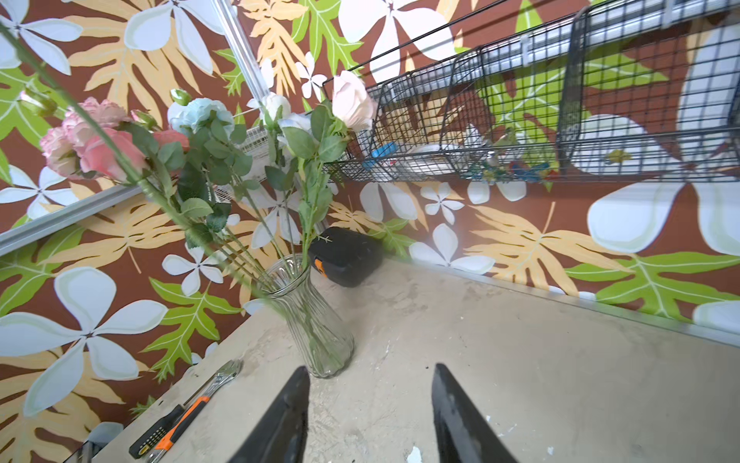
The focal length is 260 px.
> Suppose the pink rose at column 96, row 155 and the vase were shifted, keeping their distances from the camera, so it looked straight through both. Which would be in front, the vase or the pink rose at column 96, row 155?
the pink rose
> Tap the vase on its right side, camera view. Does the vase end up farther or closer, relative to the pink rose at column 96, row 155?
closer
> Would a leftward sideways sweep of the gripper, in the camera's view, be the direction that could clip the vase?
yes
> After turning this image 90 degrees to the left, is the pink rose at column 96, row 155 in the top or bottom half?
bottom
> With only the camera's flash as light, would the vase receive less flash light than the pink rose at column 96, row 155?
yes
